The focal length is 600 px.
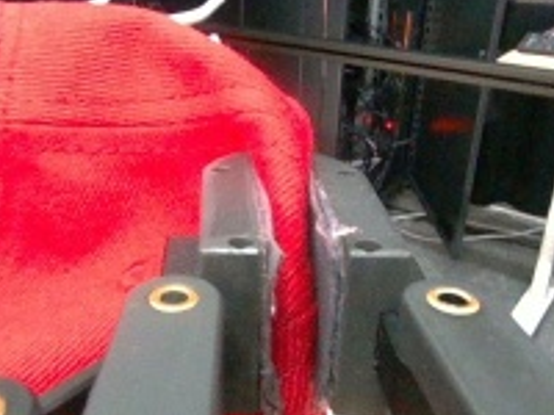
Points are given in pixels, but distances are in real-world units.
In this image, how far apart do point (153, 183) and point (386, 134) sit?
6.266ft

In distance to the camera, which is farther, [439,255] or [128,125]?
[439,255]

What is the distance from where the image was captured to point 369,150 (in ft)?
6.377

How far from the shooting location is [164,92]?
0.153 m

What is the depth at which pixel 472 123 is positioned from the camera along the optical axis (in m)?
1.610

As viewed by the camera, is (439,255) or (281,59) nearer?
(281,59)

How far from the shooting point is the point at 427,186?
2026 mm

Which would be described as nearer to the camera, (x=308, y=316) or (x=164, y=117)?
(x=308, y=316)

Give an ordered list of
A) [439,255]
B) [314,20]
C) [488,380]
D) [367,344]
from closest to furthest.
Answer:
[488,380] → [367,344] → [314,20] → [439,255]

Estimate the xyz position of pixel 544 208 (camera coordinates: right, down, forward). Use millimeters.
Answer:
(901, 1, 2143)

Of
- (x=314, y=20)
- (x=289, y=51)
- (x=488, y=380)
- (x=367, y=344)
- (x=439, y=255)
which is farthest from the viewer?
(x=439, y=255)

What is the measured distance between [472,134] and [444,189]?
280 mm

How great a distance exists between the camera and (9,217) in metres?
0.150

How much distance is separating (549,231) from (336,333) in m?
1.715

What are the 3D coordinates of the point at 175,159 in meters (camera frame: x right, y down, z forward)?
(-0.026, -0.012, 0.150)

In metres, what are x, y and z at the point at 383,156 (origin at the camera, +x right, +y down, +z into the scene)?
(0.344, -0.171, 2.015)

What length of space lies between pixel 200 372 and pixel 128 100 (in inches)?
4.22

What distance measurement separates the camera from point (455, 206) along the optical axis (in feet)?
5.729

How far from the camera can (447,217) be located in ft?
5.967

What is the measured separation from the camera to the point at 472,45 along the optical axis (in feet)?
5.215

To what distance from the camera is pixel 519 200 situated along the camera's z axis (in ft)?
7.123

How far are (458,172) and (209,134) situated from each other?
166.1cm

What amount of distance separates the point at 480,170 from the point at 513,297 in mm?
541
